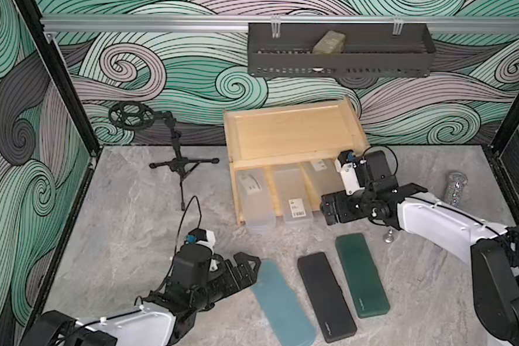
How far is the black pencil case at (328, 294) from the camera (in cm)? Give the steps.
Physical size ≈ 19.7 cm
Opposite edges: (313, 252), (342, 337)
Size in pixels = √((342 - 313)² + (337 - 252)²) = 90 px
Focal length ≈ 430 px
Depth = focal length × physical size / size in pixels = 430 × 19.7 / 90 = 94.1 cm
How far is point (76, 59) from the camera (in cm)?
106.2
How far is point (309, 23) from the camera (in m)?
0.947
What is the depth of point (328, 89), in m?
1.137
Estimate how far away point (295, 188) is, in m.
1.116
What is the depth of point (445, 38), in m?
1.021
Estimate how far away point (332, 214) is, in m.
0.911
